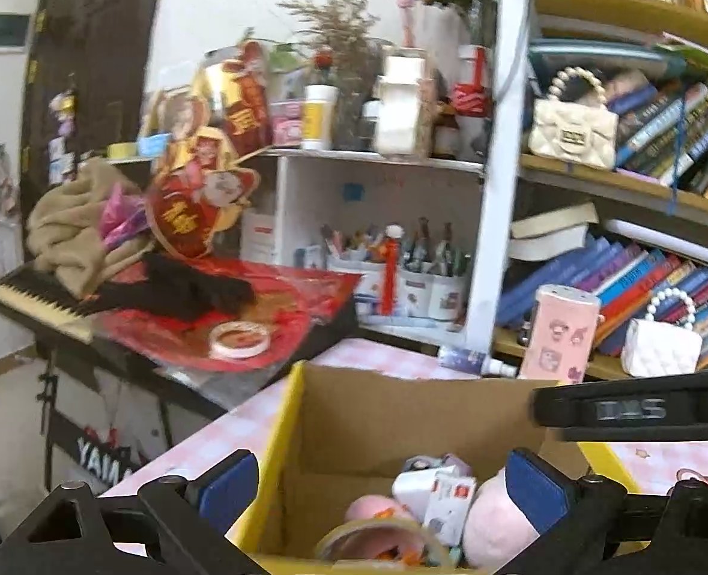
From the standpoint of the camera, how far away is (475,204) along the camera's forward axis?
35.66 inches

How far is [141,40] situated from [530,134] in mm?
1411

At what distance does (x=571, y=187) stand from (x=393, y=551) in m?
0.647

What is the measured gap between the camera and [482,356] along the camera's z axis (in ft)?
2.137

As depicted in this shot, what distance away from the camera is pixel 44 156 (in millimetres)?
1741

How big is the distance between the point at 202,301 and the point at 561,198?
1.988 ft

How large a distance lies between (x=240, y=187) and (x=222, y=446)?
53.9 centimetres

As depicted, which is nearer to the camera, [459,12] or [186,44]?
[459,12]

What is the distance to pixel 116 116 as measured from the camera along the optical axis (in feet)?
4.654

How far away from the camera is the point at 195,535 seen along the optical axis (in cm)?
6.9

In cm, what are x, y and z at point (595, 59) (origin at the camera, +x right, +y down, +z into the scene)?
(34.9, -35.7, 54.1)

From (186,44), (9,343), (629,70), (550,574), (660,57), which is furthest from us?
(9,343)

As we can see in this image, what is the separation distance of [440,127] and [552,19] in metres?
0.295

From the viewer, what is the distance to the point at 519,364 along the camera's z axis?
0.664 meters

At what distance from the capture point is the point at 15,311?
0.792 meters

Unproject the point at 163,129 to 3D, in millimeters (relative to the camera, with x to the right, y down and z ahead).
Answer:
(-569, -484, 1203)

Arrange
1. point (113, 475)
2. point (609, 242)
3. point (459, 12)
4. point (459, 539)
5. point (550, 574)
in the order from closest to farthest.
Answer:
1. point (550, 574)
2. point (459, 539)
3. point (609, 242)
4. point (459, 12)
5. point (113, 475)

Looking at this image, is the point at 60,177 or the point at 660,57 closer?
the point at 660,57

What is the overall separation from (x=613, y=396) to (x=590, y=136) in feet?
1.807

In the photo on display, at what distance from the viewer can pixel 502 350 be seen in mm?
682

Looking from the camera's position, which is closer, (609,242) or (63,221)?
(609,242)

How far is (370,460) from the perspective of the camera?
1.314 ft

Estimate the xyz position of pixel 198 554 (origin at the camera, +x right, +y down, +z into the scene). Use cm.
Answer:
(-2.7, 4.4, 6.3)
